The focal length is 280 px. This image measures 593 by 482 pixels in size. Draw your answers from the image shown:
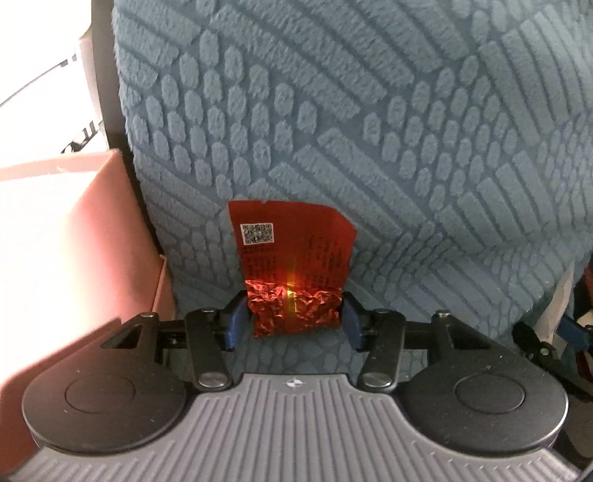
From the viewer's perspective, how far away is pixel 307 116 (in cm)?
8.5

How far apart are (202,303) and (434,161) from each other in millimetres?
143

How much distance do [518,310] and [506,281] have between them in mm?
35

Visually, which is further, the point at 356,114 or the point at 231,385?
the point at 356,114

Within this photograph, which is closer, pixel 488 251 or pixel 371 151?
pixel 371 151

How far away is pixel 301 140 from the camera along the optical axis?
91 millimetres

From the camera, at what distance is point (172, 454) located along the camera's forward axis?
0.036m

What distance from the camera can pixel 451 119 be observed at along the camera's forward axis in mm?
81

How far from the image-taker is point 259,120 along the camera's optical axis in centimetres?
8.6

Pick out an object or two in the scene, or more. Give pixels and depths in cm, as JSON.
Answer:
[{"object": "blue textured cushion", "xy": [371, 129], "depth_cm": 8.7}, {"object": "red foil packet", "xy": [293, 252], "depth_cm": 12.3}, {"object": "pink box", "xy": [74, 241], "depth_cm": 7.4}]

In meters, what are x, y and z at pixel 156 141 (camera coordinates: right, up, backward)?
(-0.052, 0.034, -0.091)

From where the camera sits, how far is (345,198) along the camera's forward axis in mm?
106

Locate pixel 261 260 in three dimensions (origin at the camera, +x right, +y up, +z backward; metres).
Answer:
(-0.016, -0.013, -0.126)

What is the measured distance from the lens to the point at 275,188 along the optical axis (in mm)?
104

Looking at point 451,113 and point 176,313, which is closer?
point 451,113

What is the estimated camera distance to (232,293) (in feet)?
0.487

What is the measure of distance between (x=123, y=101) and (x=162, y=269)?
98mm

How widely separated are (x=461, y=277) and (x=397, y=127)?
0.335ft
